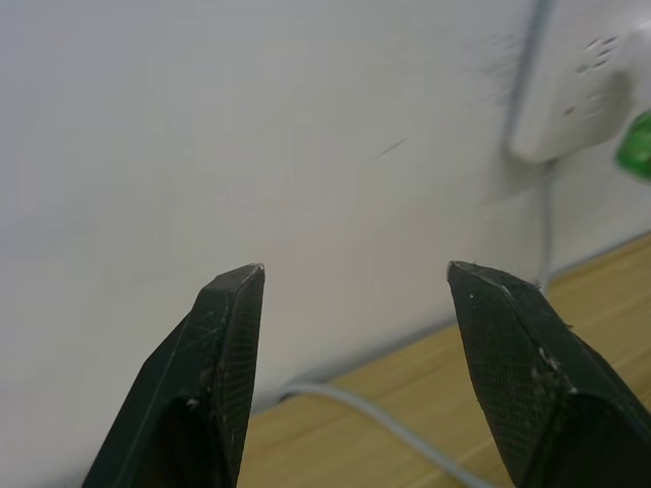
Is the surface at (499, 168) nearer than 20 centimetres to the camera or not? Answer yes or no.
No.

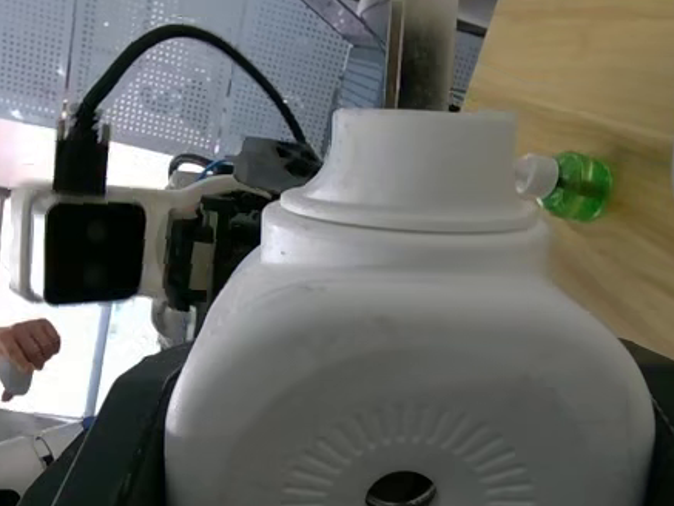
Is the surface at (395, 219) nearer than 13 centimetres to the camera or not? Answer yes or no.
Yes.

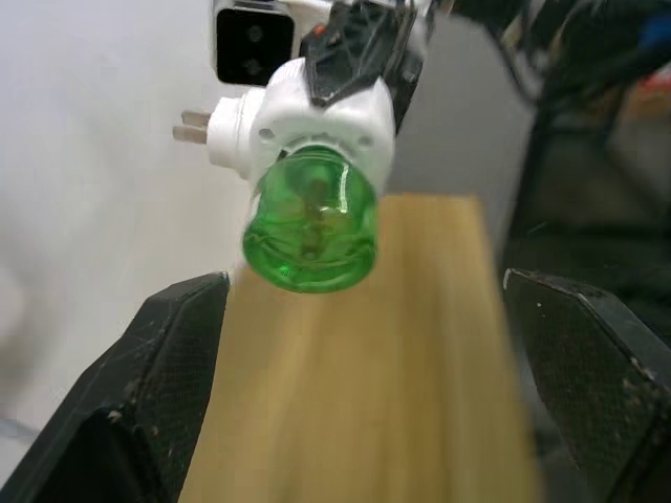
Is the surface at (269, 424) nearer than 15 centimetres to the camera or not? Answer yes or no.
No.

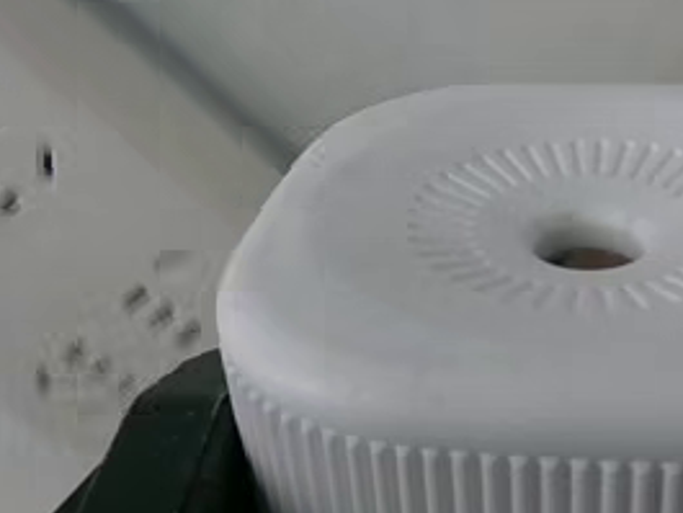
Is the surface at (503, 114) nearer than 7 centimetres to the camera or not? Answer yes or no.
No.

